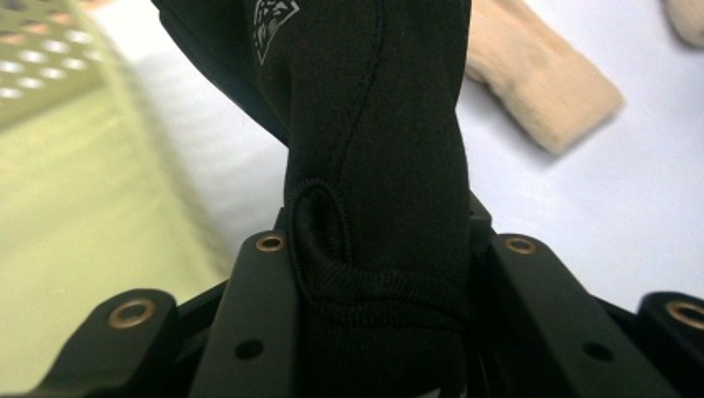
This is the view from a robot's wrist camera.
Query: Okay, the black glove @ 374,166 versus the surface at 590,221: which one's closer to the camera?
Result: Of the black glove @ 374,166 and the surface at 590,221, the lower depth value goes to the black glove @ 374,166.
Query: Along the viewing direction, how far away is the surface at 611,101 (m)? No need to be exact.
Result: In this image, the depth of the surface at 611,101 is roughly 0.24 m.
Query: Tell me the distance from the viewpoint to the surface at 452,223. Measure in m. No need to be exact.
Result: Measured from the camera, the surface at 452,223 is 0.07 m away.
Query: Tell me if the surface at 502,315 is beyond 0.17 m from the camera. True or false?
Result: False
